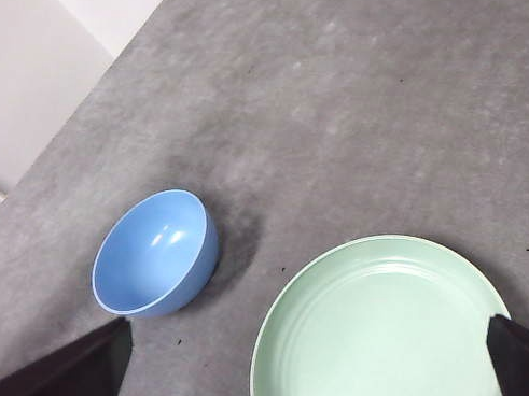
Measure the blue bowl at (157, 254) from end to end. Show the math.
Actual size ~ 13.2 cm
Opposite edges: (105, 309), (205, 209)
Size in pixels = sqrt((205 - 105)**2 + (309 - 209)**2) = 141 px
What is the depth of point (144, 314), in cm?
43.6
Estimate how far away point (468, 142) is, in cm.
44.1
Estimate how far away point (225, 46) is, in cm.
72.0
